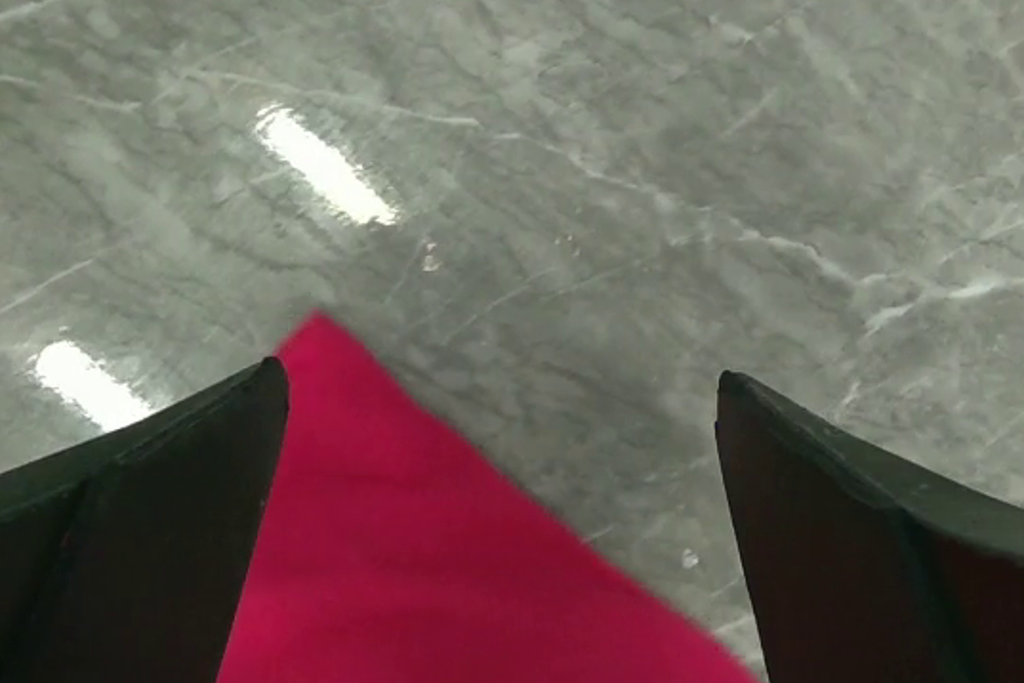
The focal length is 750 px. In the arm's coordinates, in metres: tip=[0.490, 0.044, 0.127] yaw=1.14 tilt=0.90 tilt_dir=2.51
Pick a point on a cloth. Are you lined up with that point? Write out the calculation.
Cloth: at (424, 611)
Spot straight below the gripper: (437, 346)
Error right in the image: about -0.003 m
Error up in the image: about -0.091 m
Image right, in the arm's axes = (cos(yaw), sin(yaw)) = (cos(1.14), sin(1.14)) = (0.418, 0.909)
Image up, in the arm's axes = (-sin(yaw), cos(yaw)) = (-0.909, 0.418)
Move = error right * image right + error up * image up = -0.003 * (0.418, 0.909) + (-0.091) * (-0.909, 0.418) = (0.081, -0.041) m
New position = tip + move = (0.490, 0.044) + (0.081, -0.041) = (0.571, 0.003) m
Length of the move = sqrt(0.081^2 + (-0.041)^2) = 0.091 m
Lined up (within 0.02 m)? 0.091 >= 0.02, so no
